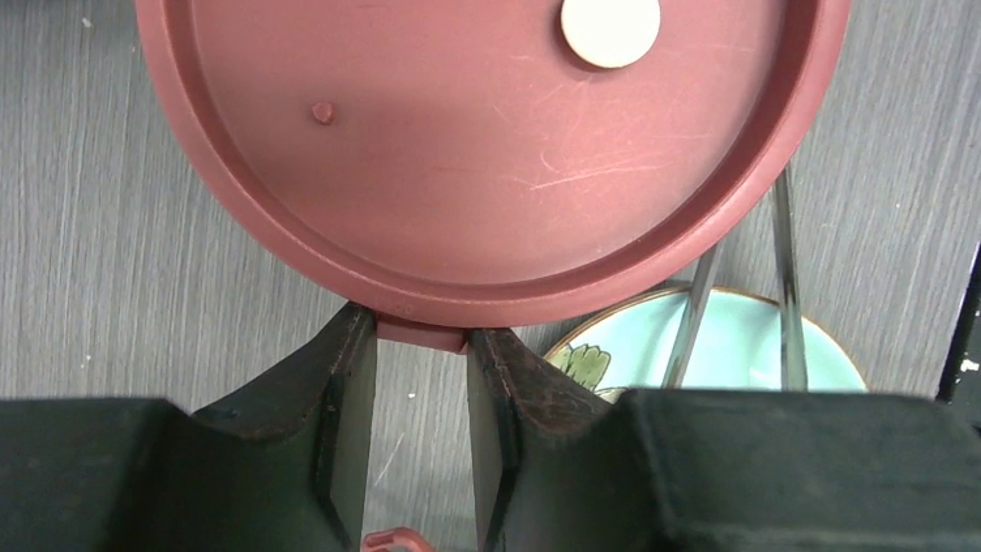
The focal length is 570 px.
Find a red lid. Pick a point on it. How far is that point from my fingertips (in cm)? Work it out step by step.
Where the fingertips would meet: pixel (419, 310), depth ≈ 14.9 cm
Red lid: pixel (484, 180), depth ≈ 12.6 cm
Ahead = object depth − fingertip depth = 12.6 − 14.9 = -2.3 cm
Right of the fingertips ≈ 1.5 cm
Down from the fingertips ≈ -3.2 cm
Straight-line distance = √(ahead² + right² + down²) = √((-2.3)² + 1.5² + (-3.2)²) = 4.2 cm
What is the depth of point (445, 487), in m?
0.33
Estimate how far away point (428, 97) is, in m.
0.12
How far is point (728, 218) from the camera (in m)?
0.12
